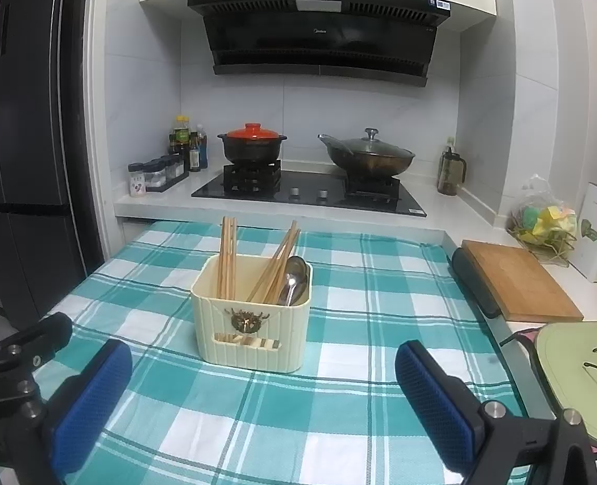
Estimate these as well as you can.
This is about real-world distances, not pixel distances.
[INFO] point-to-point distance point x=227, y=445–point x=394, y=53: 127.8 cm
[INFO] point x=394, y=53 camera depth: 102.9 cm
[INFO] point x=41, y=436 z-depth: 5.5 cm
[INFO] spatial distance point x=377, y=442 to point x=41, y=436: 38.4 cm
